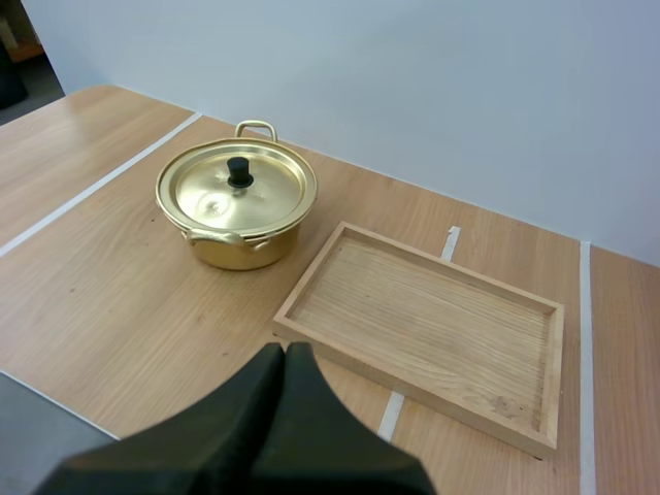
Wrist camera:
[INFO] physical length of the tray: 0.258m
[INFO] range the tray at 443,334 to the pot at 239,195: 0.251m
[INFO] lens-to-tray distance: 0.398m
